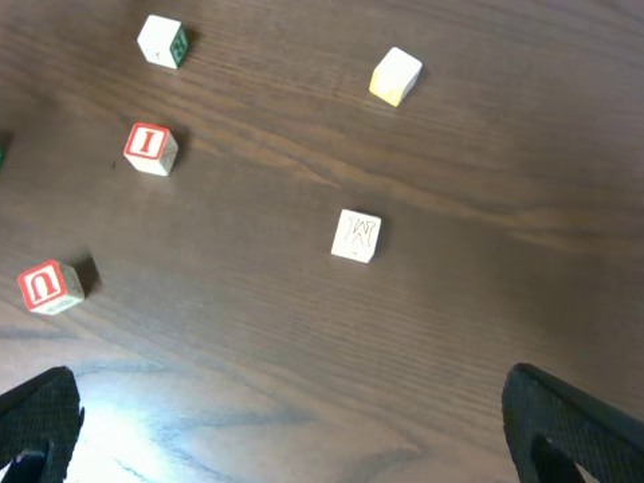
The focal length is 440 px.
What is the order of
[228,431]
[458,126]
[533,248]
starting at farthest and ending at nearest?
[458,126], [533,248], [228,431]

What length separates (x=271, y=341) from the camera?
33.3cm

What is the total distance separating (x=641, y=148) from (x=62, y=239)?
0.50 metres

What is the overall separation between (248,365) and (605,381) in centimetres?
26.5

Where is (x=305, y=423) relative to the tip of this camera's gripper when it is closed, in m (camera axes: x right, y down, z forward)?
(-0.004, 0.098, 0.224)

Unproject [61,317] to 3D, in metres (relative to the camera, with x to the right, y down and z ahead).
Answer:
(-0.207, 0.060, 0.328)

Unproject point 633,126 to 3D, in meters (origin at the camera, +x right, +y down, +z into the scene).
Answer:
(0.269, -0.100, 0.398)

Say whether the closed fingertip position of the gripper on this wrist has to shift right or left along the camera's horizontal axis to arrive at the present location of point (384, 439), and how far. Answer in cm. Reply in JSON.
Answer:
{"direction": "right", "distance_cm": 5.3}

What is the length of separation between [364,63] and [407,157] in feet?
0.33

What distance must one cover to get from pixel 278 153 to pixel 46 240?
20.9 cm

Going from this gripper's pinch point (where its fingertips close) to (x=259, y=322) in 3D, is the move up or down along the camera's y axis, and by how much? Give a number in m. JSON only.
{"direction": "down", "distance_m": 0.029}

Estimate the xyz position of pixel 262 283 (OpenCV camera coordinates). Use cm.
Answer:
(-4.8, 3.3, 34.4)

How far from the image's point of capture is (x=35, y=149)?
0.36 metres

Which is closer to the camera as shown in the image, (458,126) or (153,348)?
(153,348)

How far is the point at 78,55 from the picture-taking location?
0.39m

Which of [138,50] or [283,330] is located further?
[138,50]

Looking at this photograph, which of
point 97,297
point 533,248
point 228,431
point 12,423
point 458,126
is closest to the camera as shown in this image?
point 12,423

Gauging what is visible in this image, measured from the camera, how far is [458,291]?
35.1cm

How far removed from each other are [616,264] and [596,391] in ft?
0.33

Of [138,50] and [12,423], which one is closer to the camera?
[12,423]

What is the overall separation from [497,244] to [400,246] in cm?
7.8

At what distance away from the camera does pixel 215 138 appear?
0.38 m

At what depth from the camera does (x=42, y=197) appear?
353 mm

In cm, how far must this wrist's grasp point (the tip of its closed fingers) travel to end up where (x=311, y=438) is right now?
24.7

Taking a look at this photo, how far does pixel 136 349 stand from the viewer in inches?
12.80

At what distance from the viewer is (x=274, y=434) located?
31.5 cm

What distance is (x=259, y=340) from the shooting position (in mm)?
332
